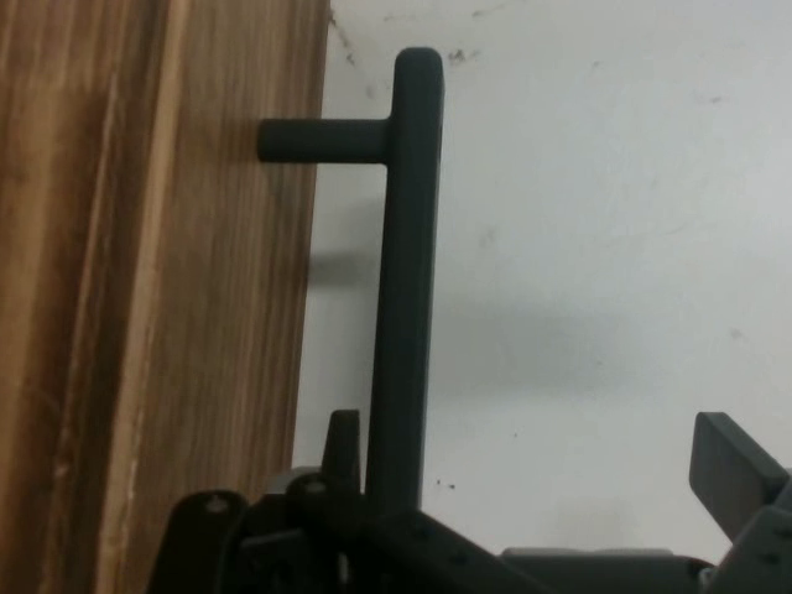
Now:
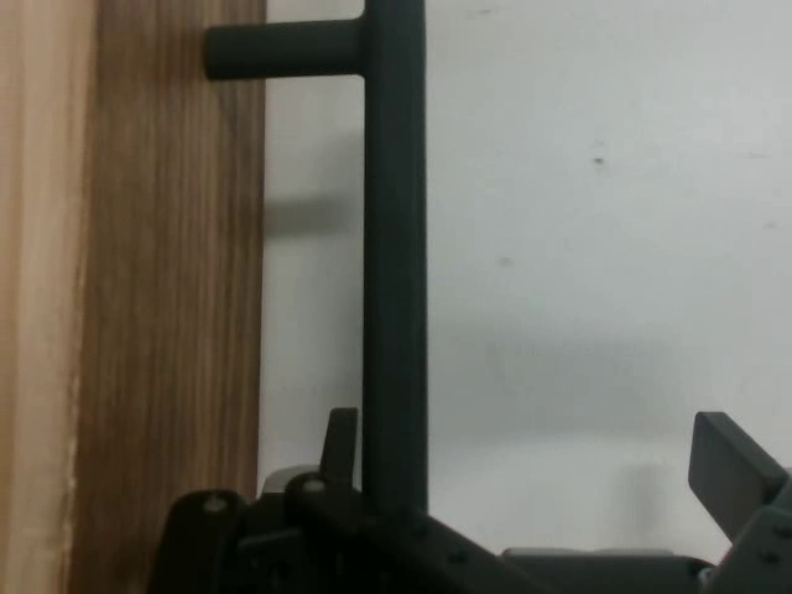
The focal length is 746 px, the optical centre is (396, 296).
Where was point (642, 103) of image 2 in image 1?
out of view
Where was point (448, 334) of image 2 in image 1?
[676, 398]
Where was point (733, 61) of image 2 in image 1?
out of view
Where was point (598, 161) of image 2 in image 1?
out of view
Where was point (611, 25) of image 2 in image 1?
out of view
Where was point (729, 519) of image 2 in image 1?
on the gripper
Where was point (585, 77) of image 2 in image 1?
out of view
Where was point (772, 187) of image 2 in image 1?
out of view
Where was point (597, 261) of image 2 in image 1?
out of view
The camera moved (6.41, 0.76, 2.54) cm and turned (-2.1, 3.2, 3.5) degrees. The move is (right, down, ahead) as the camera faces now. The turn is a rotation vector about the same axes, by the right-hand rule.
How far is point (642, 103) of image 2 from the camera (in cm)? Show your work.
Same point in image 1: out of view, so can't triangulate
Depth by eye ≈ 23.3 cm
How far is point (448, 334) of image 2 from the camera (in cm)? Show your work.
Same point in image 1: (676, 398)
Lens distortion: small
Without the rotation = (676, 398) rotated by (2.1, -3.2, -3.5) degrees = (633, 353)
Disparity in x = 633 - 448 = 185 px
Pixels from centre = 633 - 396 = 237 px
Depth = (focal length × move right - pixels from centre × move ahead) / disparity = (746 × 6.41 - 237 × 2.54) / 185 = (4781.86 - 601.98) / 185 = 4179.88 / 185 = 22.6 cm
